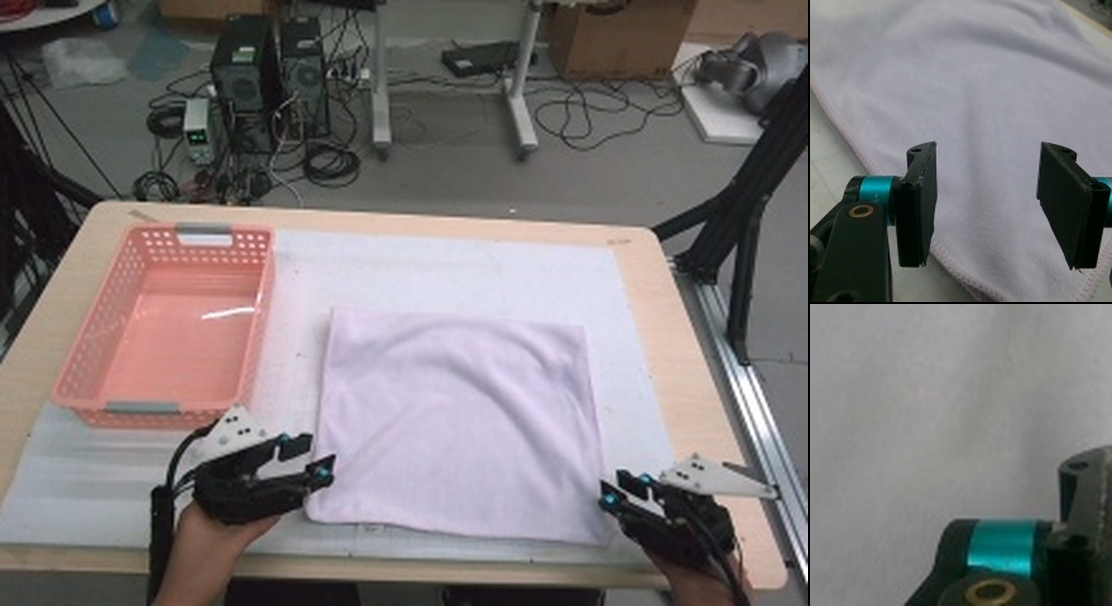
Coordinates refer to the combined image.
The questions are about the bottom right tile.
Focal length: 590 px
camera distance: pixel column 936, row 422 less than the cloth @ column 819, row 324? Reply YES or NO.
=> YES
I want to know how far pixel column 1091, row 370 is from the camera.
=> 16.0 centimetres
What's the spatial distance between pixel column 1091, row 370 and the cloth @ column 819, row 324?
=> 8.7 centimetres
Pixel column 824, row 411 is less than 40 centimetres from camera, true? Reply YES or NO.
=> YES
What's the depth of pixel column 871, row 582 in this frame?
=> 14.4 centimetres
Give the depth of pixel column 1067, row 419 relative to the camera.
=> 15.2 centimetres
